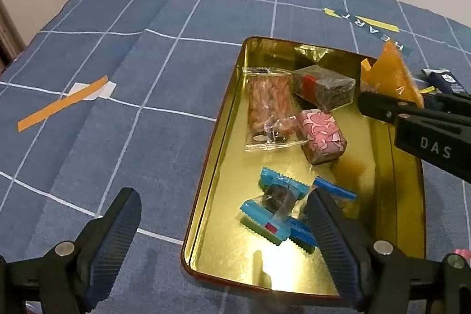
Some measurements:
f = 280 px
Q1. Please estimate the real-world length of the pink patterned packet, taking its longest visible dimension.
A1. 0.051 m

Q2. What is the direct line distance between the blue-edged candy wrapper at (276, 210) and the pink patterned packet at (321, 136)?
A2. 0.081 m

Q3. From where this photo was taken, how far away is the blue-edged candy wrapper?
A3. 0.203 m

